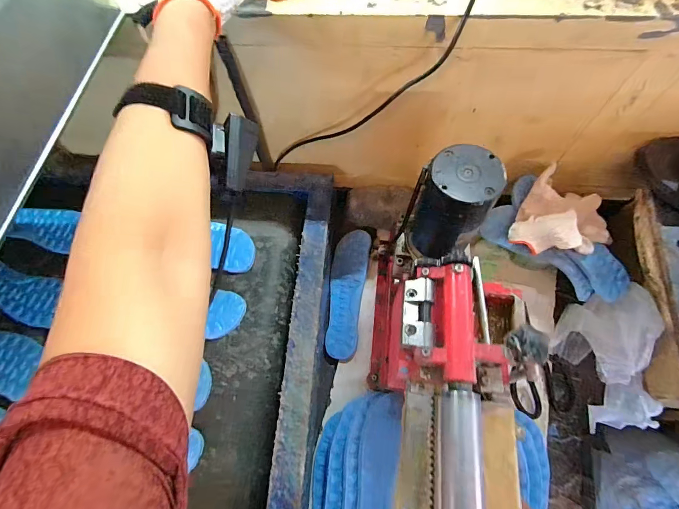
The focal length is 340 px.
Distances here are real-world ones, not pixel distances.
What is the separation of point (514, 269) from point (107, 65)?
68.7 centimetres

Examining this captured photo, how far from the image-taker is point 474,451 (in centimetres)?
32.9

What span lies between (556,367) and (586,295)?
13.4 cm

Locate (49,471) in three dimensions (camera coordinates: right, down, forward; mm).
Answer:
(-114, 85, 135)

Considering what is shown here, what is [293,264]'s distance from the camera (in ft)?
1.93

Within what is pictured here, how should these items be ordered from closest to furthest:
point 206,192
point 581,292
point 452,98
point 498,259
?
point 206,192, point 452,98, point 581,292, point 498,259

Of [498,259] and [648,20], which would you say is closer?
[648,20]

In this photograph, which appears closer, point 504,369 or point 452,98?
point 504,369

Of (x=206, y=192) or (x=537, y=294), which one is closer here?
(x=206, y=192)

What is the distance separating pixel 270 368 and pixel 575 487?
51.1 cm

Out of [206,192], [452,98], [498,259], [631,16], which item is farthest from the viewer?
[498,259]

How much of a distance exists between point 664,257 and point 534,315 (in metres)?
0.21

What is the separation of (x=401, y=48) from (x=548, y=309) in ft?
1.67

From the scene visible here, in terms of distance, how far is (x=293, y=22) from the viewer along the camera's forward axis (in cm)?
41.1

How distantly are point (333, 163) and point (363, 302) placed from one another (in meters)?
0.27

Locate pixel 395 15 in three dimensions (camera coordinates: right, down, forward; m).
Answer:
(0.065, -0.275, 0.395)

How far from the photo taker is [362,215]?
647 mm

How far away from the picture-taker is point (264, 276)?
1.868 feet

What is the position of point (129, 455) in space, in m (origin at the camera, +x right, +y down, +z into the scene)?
(-0.091, 0.087, 0.148)

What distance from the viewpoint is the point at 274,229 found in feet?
1.99

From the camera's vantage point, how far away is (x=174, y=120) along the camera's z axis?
24.0 centimetres

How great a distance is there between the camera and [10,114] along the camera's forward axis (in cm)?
27.6

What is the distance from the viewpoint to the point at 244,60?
456mm
